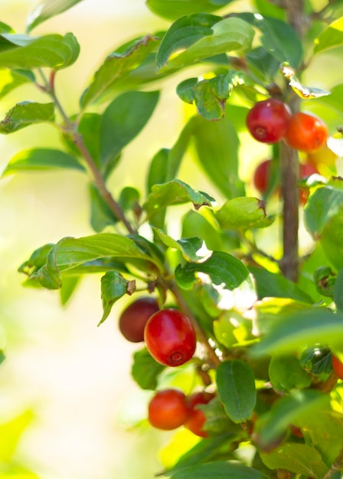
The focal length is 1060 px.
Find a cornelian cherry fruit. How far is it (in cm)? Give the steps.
Pixel: (170, 337)
Endpoints: (160, 311), (180, 365)
Span in the image = √((180 − 160)² + (365 − 311)²) = 58 px
Actual span ≈ 1.8 cm
Depth = focal length × actual span / span in the image = 1060 × 1.8 / 58 = 32.9 cm
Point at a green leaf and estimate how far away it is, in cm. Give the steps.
Pixel: (88, 254)
Endpoints: (21, 268), (155, 255)
Span in the image = √((155 − 21)² + (268 − 255)²) = 135 px
Actual span ≈ 4.0 cm
Depth = focal length × actual span / span in the image = 1060 × 4.0 / 135 = 31.4 cm
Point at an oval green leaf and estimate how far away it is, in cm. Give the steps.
Pixel: (201, 40)
Endpoints: (157, 52), (250, 26)
Span in the image = √((250 − 157)² + (52 − 26)²) = 97 px
Actual span ≈ 3.0 cm
Depth = focal length × actual span / span in the image = 1060 × 3.0 / 97 = 32.8 cm
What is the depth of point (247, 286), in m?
0.30
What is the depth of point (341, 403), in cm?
32.5
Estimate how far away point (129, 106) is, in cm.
38.7
